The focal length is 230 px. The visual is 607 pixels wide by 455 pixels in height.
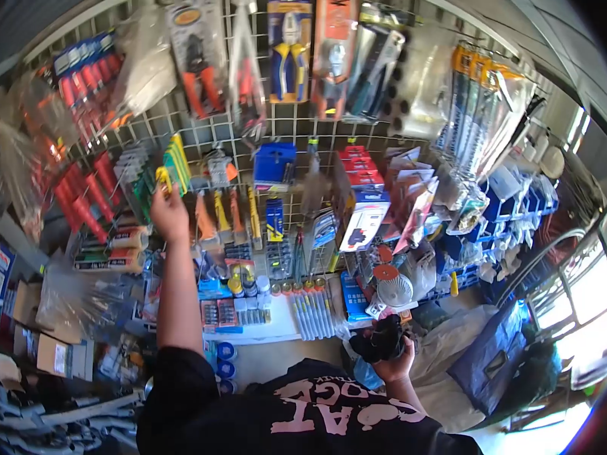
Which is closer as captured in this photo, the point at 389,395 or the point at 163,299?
the point at 163,299

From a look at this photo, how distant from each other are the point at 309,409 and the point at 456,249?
3.408 ft

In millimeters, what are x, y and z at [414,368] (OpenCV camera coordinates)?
(727, 895, 1170)

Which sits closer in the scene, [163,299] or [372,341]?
[163,299]

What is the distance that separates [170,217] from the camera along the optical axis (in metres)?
0.415

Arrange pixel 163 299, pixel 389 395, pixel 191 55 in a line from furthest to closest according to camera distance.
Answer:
pixel 389 395
pixel 163 299
pixel 191 55

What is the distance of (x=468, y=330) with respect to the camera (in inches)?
43.71

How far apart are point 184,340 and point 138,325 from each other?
33.12 inches

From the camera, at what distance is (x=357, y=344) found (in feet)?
1.679

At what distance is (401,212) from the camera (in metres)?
0.614

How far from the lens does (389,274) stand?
91.8 centimetres

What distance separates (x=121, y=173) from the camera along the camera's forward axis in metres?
0.410

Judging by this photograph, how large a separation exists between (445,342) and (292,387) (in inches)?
49.64

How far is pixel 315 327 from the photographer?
1.183 m

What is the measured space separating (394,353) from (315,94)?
60.6 centimetres

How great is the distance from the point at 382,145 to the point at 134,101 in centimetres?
64.2

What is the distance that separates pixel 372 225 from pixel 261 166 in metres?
0.320

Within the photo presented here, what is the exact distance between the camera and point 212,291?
1.081 m

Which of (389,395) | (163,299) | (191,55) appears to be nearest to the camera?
(191,55)

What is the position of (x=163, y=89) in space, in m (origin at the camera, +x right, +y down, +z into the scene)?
(-0.254, -0.256, 0.319)

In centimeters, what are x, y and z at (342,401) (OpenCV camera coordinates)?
(7.1, 28.7, 30.4)

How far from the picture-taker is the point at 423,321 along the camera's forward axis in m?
1.376

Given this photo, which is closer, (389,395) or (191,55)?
(191,55)
